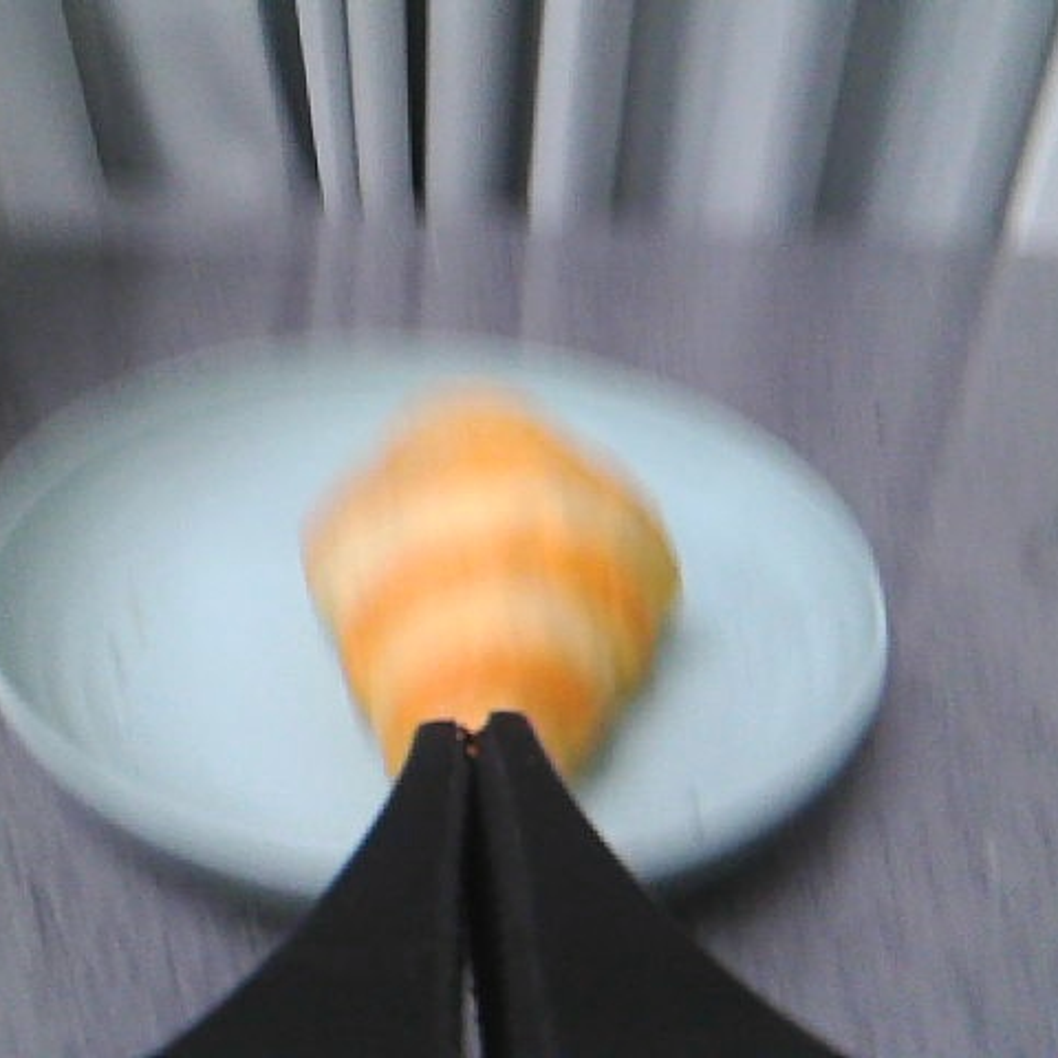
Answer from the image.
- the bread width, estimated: 78 mm
